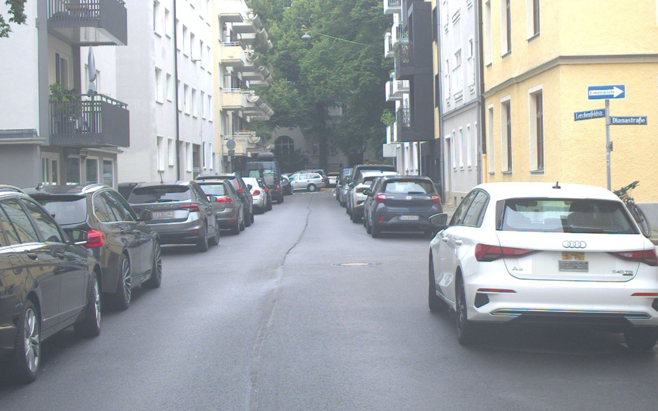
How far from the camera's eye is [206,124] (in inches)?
2679

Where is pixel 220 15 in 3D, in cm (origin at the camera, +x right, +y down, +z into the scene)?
(-633, -1098, 7695)

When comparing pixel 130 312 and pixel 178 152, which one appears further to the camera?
pixel 178 152

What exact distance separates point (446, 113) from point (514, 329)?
1891 inches

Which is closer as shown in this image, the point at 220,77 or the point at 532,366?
the point at 532,366

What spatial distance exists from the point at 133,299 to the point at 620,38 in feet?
57.5

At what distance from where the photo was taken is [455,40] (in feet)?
179

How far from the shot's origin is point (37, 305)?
9.67 metres

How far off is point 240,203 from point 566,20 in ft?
31.4

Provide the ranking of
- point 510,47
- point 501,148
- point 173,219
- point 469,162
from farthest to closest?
point 469,162, point 501,148, point 510,47, point 173,219

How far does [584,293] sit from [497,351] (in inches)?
35.8

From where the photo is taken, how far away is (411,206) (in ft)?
102

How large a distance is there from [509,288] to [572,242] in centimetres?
65

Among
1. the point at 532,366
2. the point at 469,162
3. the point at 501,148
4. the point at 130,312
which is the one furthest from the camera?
the point at 469,162

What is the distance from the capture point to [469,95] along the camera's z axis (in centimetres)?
5028

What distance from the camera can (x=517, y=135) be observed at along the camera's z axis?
125 feet

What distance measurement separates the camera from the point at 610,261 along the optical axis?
11.1 meters

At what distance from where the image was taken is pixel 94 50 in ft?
124

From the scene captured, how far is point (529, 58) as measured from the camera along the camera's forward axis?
35540 millimetres

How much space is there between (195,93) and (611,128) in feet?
119

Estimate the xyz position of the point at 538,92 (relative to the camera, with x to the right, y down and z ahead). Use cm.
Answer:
(538, -289, 3407)

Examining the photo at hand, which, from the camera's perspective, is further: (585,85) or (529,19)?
(529,19)

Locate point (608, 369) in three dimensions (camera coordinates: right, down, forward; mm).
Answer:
(2256, 1313, 10718)
